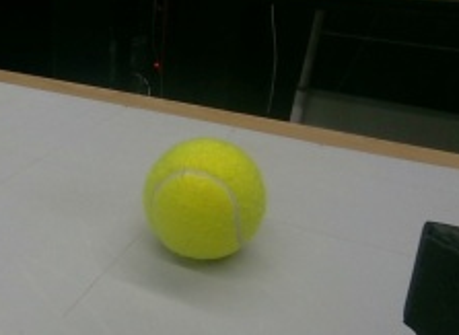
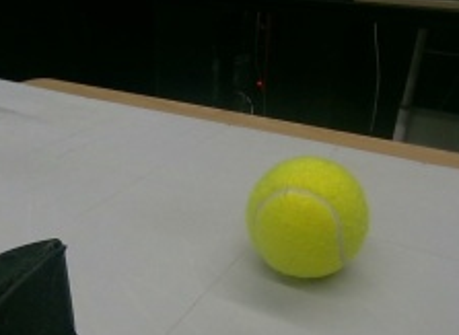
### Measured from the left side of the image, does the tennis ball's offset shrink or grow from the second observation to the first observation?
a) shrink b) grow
a

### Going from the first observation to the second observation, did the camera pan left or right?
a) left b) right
a

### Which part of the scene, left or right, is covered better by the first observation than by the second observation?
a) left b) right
b

